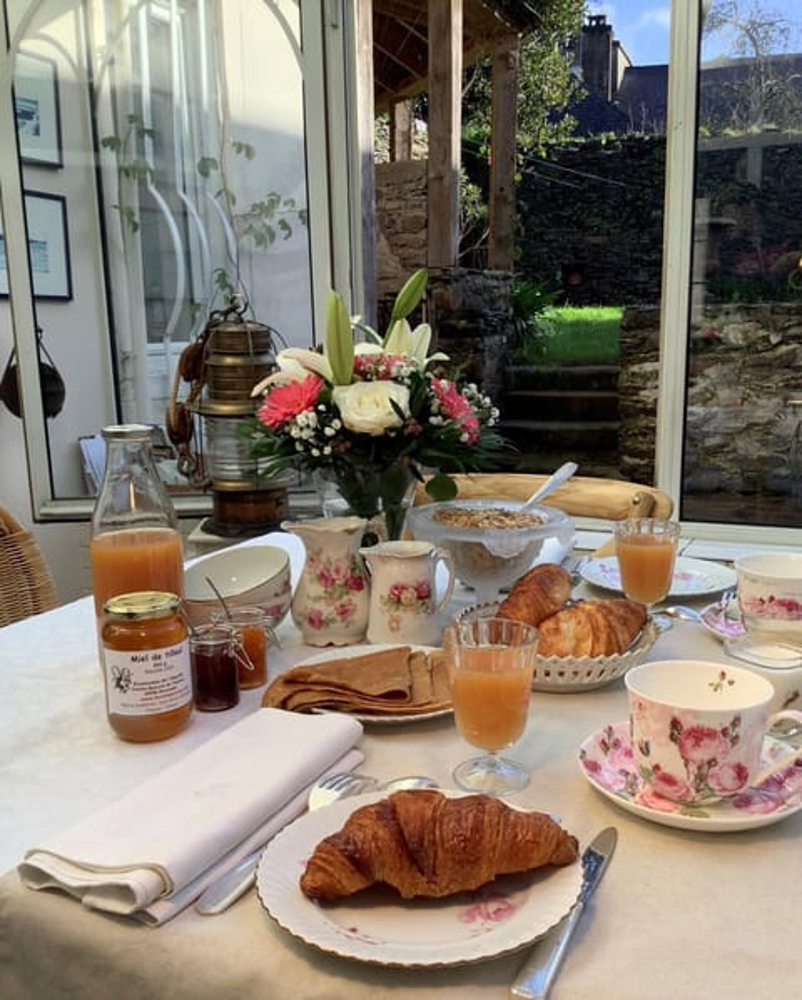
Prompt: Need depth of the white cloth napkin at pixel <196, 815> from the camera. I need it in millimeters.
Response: I'd estimate 927 mm.

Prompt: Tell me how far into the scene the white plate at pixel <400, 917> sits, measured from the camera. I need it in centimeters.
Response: I'd estimate 84.7 cm.

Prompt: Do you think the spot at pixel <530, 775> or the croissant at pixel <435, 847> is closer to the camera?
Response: Should be the croissant at pixel <435, 847>.

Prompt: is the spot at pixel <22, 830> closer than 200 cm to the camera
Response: Yep

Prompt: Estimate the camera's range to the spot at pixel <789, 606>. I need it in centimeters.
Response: The depth is 125.6 cm.

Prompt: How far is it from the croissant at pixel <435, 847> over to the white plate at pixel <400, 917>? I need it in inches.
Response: The distance is about 1.9 in.

